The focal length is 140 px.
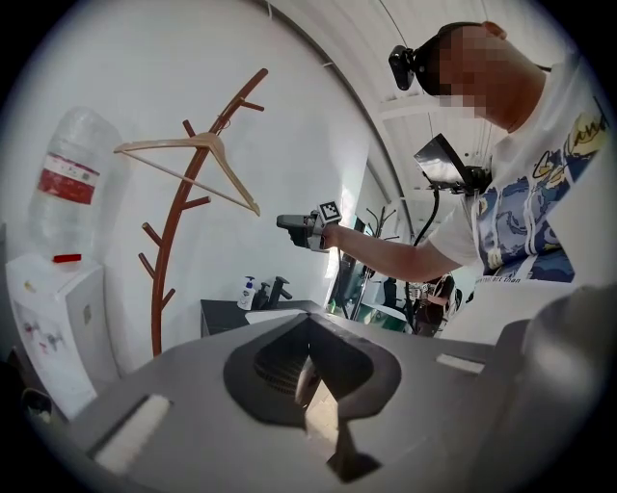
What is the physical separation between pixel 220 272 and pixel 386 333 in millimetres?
740

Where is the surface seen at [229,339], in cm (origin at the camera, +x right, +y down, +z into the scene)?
(-4.3, 5.2, 6.5)

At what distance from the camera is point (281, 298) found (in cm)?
94.6

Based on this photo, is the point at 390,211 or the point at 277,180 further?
the point at 390,211

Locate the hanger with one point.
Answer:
[164, 144]

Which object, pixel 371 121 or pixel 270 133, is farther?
pixel 371 121

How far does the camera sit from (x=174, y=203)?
0.29m

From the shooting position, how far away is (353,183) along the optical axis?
4.231 feet

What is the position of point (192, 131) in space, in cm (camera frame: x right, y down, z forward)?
(-31.5, -30.7, 27.0)

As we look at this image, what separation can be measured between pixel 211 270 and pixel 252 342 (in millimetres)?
691

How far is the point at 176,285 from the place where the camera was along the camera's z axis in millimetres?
499

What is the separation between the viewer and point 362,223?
2.03m

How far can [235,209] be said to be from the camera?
638mm

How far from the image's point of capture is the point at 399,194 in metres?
2.49

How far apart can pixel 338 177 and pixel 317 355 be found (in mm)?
1230

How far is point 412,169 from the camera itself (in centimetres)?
193.4

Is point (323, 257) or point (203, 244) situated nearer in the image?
point (203, 244)

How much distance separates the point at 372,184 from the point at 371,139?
28.06 inches
